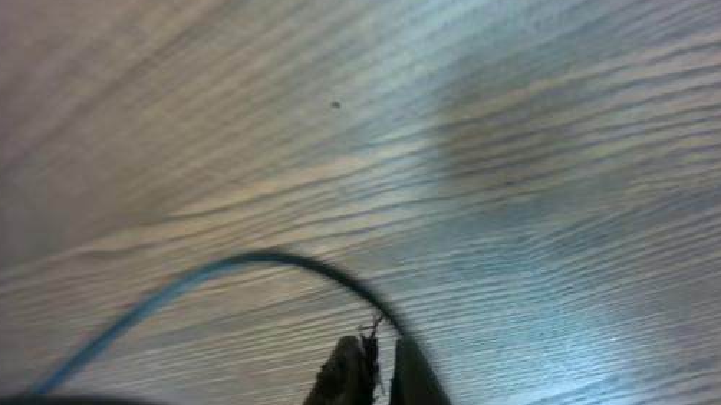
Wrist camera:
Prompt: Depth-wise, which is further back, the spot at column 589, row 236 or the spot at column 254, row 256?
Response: The spot at column 254, row 256 is the more distant one.

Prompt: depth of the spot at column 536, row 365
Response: 25.6 centimetres.

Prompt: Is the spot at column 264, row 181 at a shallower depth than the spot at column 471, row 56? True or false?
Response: False.

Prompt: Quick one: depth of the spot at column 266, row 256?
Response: Close to 28.2 centimetres.

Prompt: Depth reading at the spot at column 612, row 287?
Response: Somewhere near 23.4 centimetres.

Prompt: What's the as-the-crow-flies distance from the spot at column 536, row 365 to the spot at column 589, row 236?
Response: Around 8.1 centimetres.

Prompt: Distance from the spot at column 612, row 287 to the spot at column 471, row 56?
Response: It comes to 13.9 centimetres.

